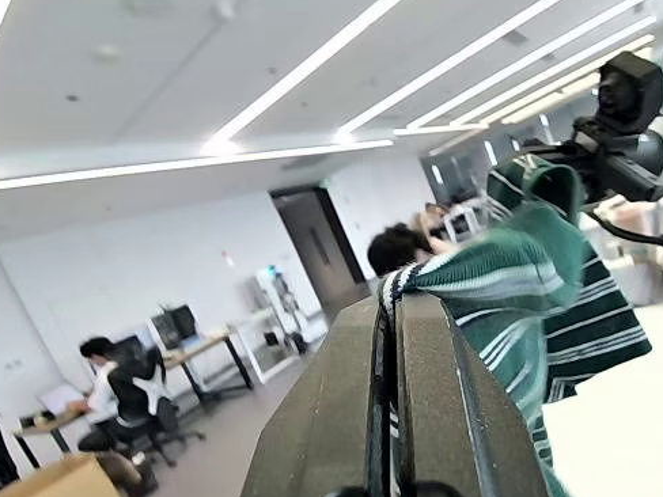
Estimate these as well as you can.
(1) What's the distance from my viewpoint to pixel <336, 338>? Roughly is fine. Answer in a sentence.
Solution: From the look of it, pixel <336, 338> is 3 in from the camera.
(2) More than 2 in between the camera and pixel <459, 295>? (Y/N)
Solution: Y.
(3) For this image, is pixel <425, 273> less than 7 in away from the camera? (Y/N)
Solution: Y.
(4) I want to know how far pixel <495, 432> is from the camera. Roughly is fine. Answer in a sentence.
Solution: Relative to the camera, pixel <495, 432> sits at a depth of 2 in.
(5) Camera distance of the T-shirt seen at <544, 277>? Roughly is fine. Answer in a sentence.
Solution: The T-shirt seen at <544, 277> is at a depth of 5 in.
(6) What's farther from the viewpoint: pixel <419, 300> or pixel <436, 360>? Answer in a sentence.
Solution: Checking pixel <419, 300> against pixel <436, 360>, the farther from the camera turns out to be pixel <419, 300>.
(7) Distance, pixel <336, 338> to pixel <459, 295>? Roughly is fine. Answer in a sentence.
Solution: The real-world distance between pixel <336, 338> and pixel <459, 295> is approximately 2 in.
